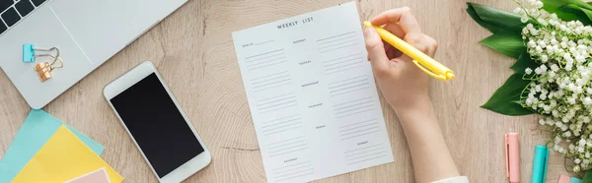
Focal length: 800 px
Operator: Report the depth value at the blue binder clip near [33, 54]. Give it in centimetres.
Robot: 90.9 centimetres
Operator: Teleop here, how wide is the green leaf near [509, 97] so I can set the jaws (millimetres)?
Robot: 49 millimetres
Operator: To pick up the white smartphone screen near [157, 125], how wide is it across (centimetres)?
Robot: 6.1 centimetres
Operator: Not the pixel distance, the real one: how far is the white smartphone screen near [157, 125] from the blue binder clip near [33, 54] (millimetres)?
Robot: 161 millimetres
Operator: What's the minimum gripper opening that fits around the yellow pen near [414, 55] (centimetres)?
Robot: 1.1 centimetres
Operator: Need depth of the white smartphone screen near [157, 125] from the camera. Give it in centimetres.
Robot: 92.7 centimetres
